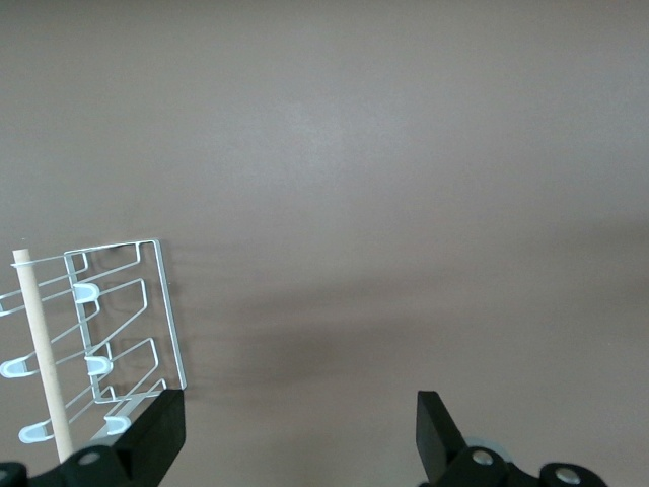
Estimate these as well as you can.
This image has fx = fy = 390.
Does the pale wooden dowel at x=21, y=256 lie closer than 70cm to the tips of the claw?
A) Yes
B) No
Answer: A
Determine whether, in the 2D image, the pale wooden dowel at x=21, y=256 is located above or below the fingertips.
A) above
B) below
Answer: A
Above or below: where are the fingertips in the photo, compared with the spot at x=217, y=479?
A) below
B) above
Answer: B
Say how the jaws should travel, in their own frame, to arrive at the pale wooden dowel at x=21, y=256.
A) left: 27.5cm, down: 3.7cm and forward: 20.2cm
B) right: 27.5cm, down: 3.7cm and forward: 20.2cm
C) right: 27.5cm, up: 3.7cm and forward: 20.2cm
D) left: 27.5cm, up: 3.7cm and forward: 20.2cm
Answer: D
